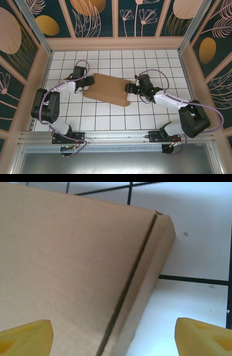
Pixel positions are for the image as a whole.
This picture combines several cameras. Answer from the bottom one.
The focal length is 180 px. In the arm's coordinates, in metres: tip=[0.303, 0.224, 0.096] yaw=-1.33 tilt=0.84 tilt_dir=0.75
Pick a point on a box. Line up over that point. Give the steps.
Box: pixel (56, 257)
Going straight down, the gripper lands at: (155, 318)
Offset right in the image ≈ -0.073 m
Offset up in the image ≈ 0.057 m
Image right, in the arm's axes = (cos(yaw), sin(yaw)) = (cos(-1.33), sin(-1.33)) = (0.238, -0.971)
Image up, in the arm's axes = (-sin(yaw), cos(yaw)) = (0.971, 0.238)
Move = offset right × image right + offset up × image up = -0.073 × (0.238, -0.971) + 0.057 × (0.971, 0.238) = (0.038, 0.084) m
Goal = tip + move = (0.303, 0.224) + (0.038, 0.084) = (0.341, 0.308) m
Distance to move = √(0.038² + 0.084²) = 0.092 m
Already lined up (within 0.02 m)? 0.092 ≥ 0.02, so no
